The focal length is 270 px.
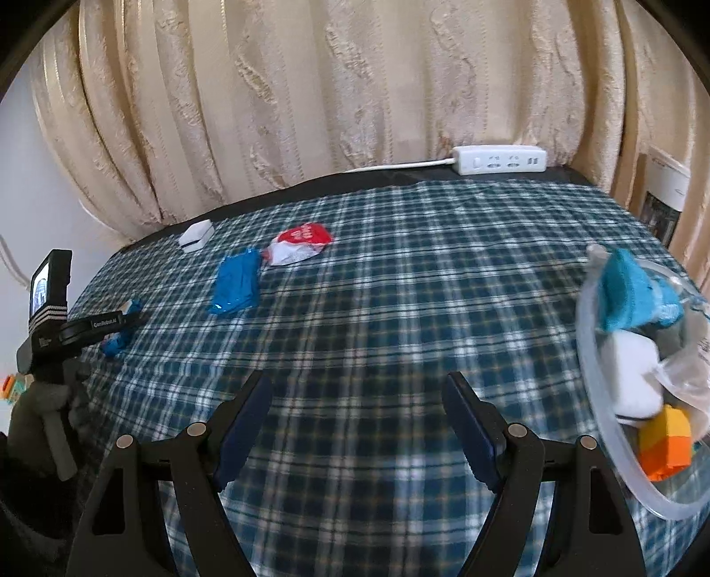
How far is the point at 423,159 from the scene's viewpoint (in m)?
0.423

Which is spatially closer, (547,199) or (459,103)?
(547,199)

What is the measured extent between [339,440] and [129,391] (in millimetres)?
228

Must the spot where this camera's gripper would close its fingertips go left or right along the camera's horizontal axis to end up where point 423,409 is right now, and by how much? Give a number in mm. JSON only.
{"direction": "right", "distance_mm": 40}

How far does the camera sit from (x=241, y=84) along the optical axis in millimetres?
317

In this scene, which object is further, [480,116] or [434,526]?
[480,116]

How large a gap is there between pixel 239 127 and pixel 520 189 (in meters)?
0.472

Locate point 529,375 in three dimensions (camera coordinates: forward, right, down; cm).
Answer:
(14.7, 11.4, 4.9)

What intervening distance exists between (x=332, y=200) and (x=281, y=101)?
0.640ft

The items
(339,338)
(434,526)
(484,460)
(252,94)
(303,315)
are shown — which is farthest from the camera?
(252,94)

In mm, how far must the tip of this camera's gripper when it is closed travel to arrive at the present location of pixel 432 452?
64

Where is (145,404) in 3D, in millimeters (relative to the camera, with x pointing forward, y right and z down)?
(185, -193, 96)

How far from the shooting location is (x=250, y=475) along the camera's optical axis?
13.6 cm

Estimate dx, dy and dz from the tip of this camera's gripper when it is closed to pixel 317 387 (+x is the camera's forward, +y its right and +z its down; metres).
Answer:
(0.048, -0.026, 0.022)

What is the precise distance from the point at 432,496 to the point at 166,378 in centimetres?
23.4

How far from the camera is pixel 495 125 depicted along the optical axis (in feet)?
1.163

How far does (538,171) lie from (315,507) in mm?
558

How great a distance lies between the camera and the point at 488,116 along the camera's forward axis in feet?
1.132

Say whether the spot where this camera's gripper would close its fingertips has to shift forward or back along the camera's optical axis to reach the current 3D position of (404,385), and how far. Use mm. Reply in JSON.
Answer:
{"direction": "forward", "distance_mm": 37}

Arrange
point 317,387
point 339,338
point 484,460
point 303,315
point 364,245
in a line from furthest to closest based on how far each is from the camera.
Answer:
1. point 364,245
2. point 303,315
3. point 339,338
4. point 317,387
5. point 484,460

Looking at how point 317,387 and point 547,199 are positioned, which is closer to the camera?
point 317,387

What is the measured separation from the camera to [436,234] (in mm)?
278

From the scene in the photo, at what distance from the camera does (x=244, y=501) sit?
4.87 inches

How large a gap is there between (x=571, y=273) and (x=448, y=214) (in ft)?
0.527

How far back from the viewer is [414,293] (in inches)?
8.77

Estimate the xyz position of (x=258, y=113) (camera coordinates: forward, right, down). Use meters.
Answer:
(0.361, -0.161, -0.313)

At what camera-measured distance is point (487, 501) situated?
10.2 cm
